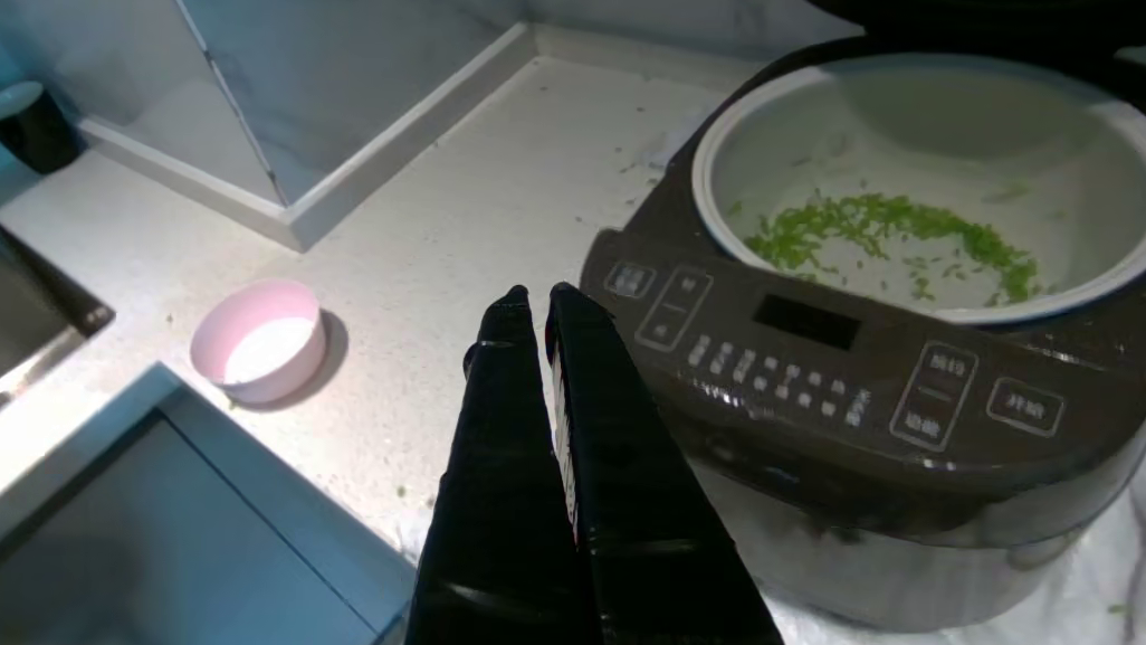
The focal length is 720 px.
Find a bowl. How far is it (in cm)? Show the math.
Pixel: (260, 338)
Endpoints: (219, 386), (312, 293)
Apparent size = sqrt((312 - 219)^2 + (386 - 293)^2) = 132 px
True size ≈ 11.5 cm
Depth = focal length * true size / apparent size = 720 * 11.5 / 132 = 62.7 cm
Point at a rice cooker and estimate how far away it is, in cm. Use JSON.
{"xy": [896, 274], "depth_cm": 47.2}
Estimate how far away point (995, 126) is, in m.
0.450
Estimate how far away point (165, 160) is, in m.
0.850
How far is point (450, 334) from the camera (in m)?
0.626
